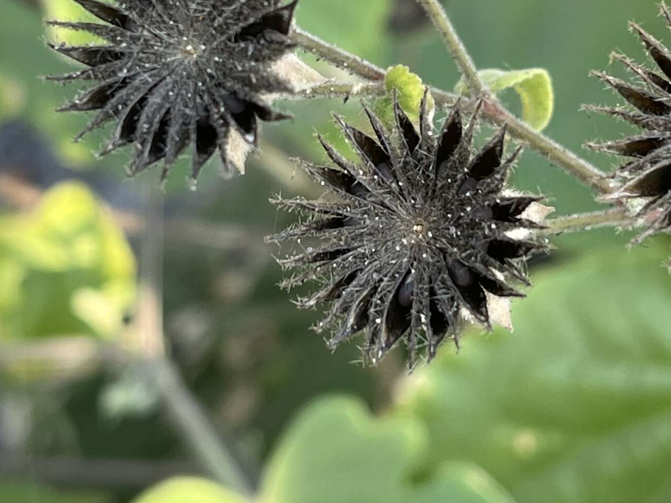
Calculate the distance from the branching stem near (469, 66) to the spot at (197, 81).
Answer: 2.1 centimetres.
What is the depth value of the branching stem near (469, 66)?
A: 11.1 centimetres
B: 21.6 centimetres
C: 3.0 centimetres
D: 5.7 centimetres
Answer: A
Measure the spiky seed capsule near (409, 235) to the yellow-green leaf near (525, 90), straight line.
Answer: 1.9 centimetres.
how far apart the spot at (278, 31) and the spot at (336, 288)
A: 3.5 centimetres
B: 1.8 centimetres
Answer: B
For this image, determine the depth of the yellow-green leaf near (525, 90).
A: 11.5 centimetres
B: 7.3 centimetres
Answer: A
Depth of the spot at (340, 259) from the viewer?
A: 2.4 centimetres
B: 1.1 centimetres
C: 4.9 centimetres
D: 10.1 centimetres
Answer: D
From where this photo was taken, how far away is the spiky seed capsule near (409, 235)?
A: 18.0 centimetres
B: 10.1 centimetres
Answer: B
